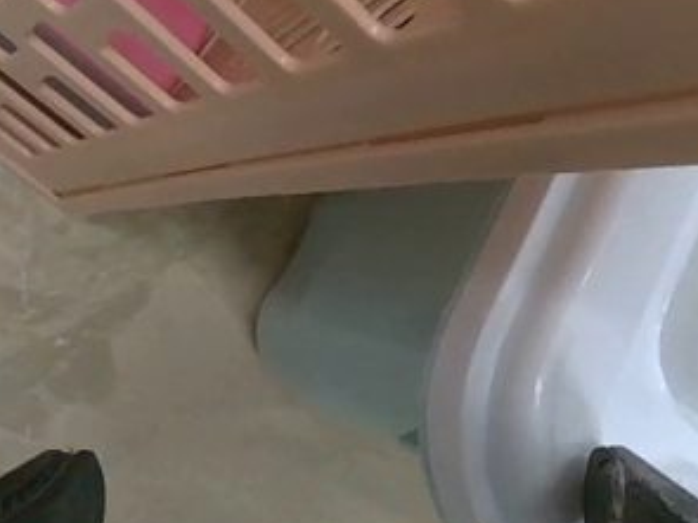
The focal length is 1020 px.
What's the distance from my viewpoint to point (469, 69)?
In this image, the depth of point (469, 69) is roughly 93 mm.
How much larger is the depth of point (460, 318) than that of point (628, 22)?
Measured from the camera, point (460, 318) sits behind point (628, 22) by 83 mm.
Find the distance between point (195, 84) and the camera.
The distance between the lens and point (195, 84) is 137 mm.
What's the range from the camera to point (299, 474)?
Point (299, 474) is at a depth of 300 mm.
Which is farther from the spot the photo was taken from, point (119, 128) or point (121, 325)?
Comparing point (119, 128) with point (121, 325), the object at greater depth is point (121, 325).
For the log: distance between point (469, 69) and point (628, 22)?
From point (469, 69) to point (628, 22) it is 21 mm.
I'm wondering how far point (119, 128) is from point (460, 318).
Point (119, 128) lies at a distance from point (460, 318) of about 69 mm.
